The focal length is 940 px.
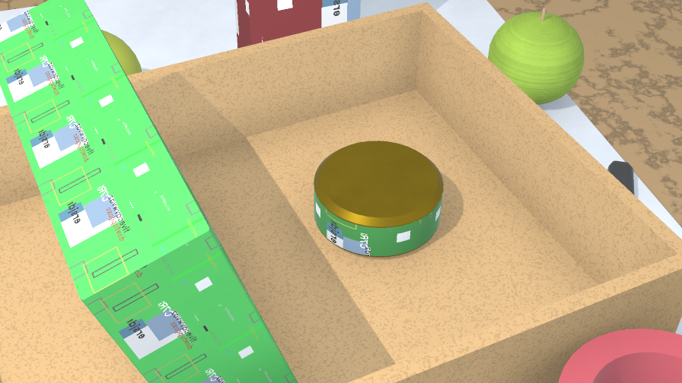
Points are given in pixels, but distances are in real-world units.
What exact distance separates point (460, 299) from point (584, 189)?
10.2cm

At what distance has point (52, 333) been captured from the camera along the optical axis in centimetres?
55.6

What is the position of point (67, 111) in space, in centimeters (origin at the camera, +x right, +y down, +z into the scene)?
(-13.2, -3.9, 45.4)

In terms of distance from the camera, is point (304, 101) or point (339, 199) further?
point (304, 101)

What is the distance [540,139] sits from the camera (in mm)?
604

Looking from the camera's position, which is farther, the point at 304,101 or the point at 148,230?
the point at 304,101

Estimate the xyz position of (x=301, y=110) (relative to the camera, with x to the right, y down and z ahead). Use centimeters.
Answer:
(-3.0, -6.1, 70.7)

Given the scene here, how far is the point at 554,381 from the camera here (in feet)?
1.702

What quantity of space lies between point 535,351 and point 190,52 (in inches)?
16.77

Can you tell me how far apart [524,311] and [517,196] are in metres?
0.104

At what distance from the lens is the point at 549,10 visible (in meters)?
2.021

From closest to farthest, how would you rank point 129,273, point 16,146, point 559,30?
point 129,273 → point 16,146 → point 559,30

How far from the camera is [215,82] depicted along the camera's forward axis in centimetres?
65.6

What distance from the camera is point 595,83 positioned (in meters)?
1.817

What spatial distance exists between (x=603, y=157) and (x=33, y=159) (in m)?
0.422

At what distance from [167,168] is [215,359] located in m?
0.093

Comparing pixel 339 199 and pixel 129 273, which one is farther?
pixel 339 199

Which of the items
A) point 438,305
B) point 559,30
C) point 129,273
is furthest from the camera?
point 559,30

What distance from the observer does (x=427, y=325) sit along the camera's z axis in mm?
565

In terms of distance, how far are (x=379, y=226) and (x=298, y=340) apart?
8.7cm

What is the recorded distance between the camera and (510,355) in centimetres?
47.8

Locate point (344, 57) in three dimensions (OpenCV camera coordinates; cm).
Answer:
(0.3, -9.9, 69.4)

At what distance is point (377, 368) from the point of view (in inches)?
21.28
